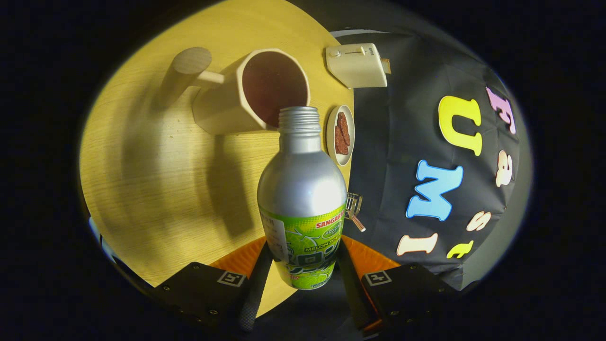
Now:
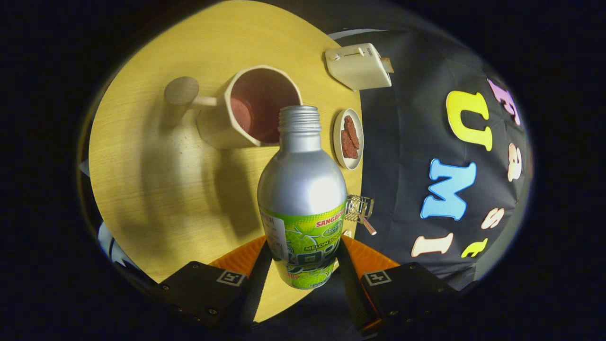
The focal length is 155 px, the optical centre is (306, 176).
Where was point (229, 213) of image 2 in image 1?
[220, 205]
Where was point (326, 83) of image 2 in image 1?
[324, 78]
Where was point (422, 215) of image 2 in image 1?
[407, 214]
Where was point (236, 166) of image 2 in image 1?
[229, 154]
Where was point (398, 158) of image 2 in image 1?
[386, 157]
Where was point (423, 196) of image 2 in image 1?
[409, 196]
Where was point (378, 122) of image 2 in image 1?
[369, 121]
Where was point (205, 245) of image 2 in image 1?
[194, 241]
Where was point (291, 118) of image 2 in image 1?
moved
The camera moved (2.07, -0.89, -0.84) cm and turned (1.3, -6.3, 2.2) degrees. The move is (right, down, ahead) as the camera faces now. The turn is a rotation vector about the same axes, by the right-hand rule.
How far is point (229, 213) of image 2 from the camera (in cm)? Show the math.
In image 1: (220, 205)
Lens distortion: too large to triangulate
Depth ≈ 22.6 cm
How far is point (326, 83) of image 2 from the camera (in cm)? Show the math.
In image 1: (324, 78)
Lens distortion: too large to triangulate
Depth ≈ 37.4 cm
